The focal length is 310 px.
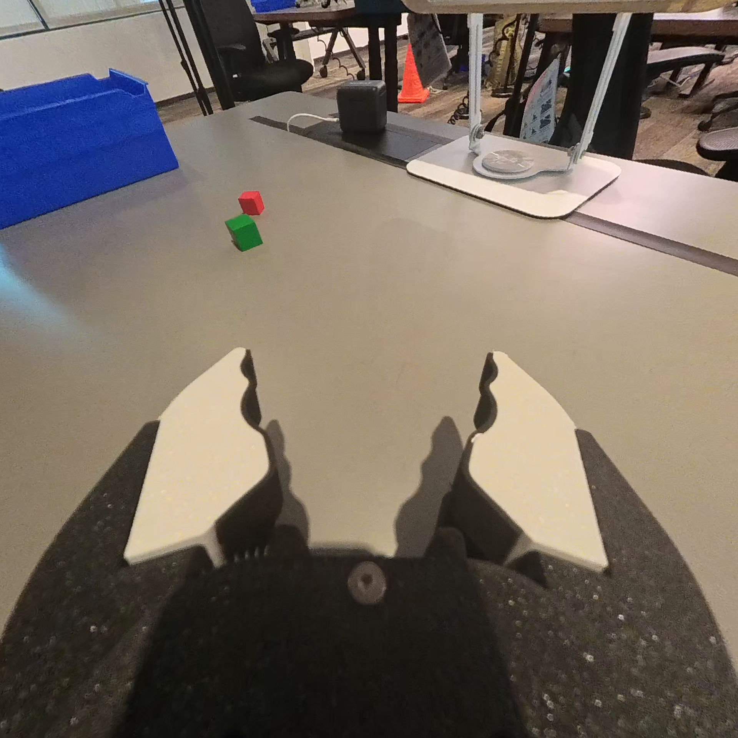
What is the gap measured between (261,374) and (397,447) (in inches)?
4.57

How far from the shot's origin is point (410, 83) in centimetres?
302.9

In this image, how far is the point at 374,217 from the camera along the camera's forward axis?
0.360 m

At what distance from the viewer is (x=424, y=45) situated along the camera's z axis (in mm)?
2182

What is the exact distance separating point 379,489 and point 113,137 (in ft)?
1.935

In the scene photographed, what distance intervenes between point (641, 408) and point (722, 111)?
11.409 ft

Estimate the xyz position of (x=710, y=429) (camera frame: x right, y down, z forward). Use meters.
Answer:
(0.198, 0.035, 0.180)

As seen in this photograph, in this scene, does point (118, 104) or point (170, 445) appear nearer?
point (170, 445)

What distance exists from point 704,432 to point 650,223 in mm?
236

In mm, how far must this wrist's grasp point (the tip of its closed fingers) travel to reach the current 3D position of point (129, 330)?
252

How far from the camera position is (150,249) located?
35.7 cm

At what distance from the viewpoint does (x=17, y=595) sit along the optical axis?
0.521 ft

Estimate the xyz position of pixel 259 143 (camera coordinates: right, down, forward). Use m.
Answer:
(-0.194, -0.399, 0.547)

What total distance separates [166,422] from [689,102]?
414.2 centimetres

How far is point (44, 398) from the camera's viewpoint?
23.6 centimetres

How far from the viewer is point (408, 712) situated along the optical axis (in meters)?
0.038

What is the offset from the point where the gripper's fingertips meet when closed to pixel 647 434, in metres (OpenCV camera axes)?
(0.163, 0.048, 0.038)

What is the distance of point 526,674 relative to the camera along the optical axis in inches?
1.59

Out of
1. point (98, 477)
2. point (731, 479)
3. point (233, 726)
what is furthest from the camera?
point (98, 477)

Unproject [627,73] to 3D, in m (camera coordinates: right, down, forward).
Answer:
(0.430, -0.492, 0.515)

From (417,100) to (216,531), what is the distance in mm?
4076

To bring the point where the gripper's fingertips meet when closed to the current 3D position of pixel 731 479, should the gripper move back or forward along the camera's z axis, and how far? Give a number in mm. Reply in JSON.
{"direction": "forward", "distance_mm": 20}

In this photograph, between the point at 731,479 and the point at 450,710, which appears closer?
the point at 450,710

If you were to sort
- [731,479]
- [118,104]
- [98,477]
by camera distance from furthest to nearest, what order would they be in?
[118,104] → [98,477] → [731,479]

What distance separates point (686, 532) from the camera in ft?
0.495

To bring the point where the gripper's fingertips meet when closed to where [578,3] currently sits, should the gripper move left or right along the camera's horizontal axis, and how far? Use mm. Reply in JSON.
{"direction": "right", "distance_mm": 166}

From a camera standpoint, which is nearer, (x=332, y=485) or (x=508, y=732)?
(x=508, y=732)
